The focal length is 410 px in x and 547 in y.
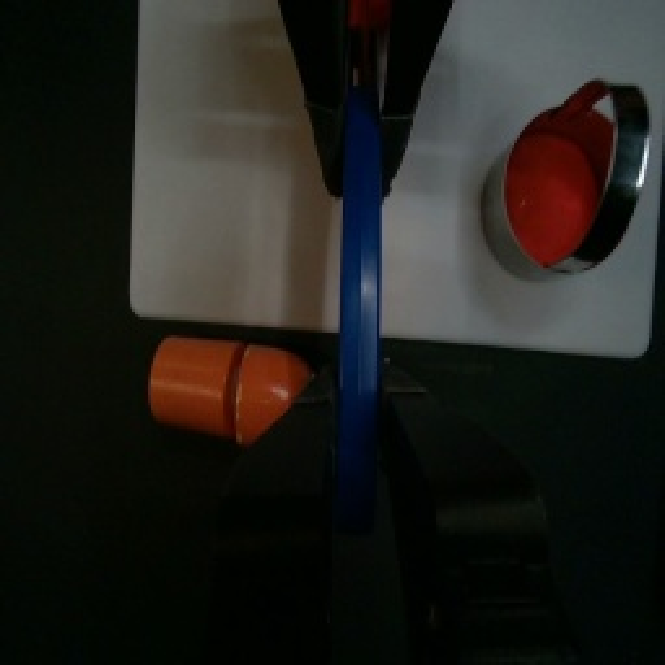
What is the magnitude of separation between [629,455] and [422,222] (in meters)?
0.139

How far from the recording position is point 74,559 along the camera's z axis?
0.773 feet

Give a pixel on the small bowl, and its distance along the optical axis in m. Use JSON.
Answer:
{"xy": [570, 183], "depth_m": 0.197}

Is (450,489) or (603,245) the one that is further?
(603,245)

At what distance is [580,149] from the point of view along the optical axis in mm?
195

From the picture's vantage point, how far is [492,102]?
210mm

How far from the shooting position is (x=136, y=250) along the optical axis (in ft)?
0.749

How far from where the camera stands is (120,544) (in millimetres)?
233

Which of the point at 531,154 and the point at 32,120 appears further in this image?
the point at 32,120

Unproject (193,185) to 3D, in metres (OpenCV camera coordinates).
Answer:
(-0.077, -0.061, 0.225)

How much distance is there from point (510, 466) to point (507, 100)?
180 mm

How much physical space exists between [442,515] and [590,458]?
17.8 centimetres

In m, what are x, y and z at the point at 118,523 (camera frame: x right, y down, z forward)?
(-0.123, 0.082, 0.233)

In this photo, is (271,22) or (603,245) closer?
(603,245)

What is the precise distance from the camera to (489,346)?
0.211 metres

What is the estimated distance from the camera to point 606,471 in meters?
0.207

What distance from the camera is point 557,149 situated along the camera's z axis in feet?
0.646

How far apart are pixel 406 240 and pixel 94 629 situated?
24.4 centimetres
